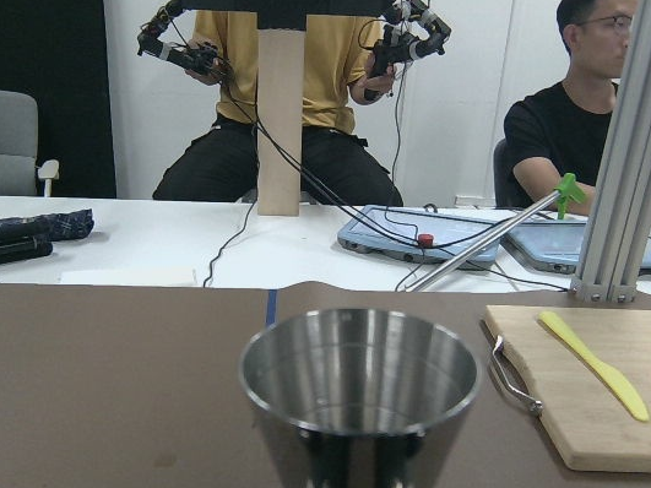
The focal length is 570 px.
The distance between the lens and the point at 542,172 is 5 feet.
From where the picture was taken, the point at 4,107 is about 7 feet away.
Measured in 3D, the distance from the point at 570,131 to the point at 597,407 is 4 feet.
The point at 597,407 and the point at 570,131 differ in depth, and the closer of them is the point at 597,407.
